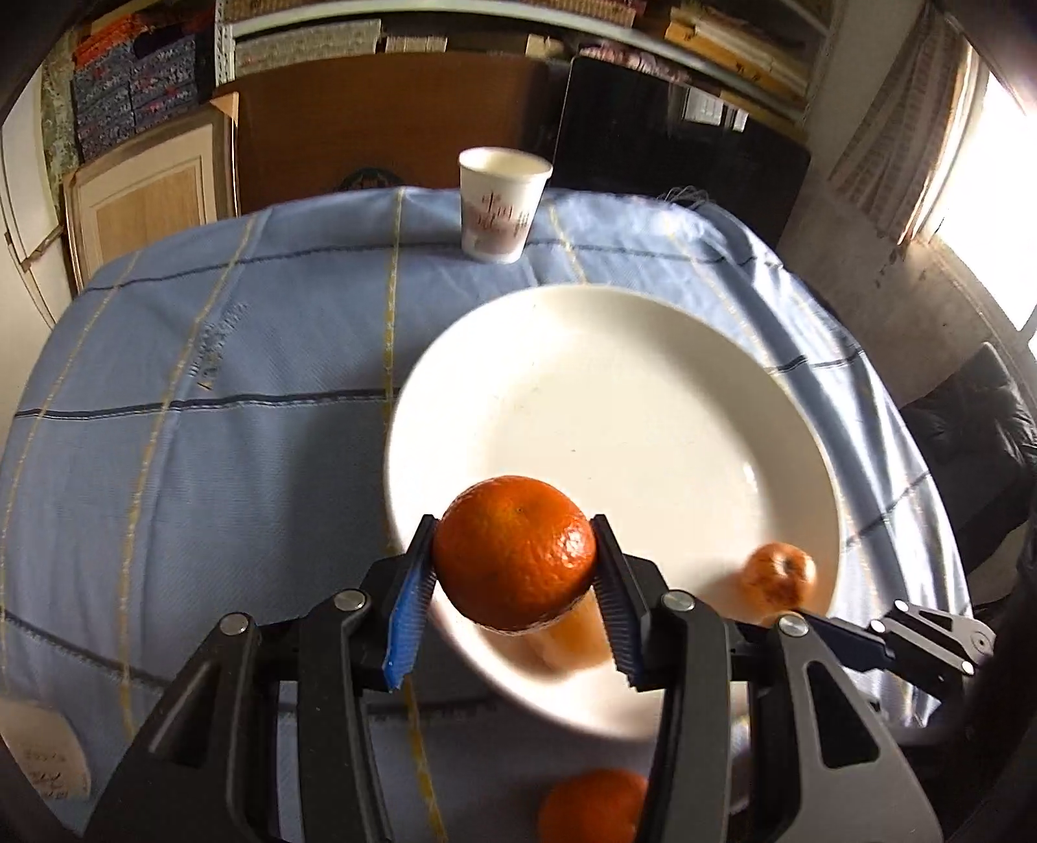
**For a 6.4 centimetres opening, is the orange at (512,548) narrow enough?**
Yes.

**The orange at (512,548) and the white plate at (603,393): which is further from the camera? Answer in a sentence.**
Between the white plate at (603,393) and the orange at (512,548), the one that lies farther from the camera is the white plate.

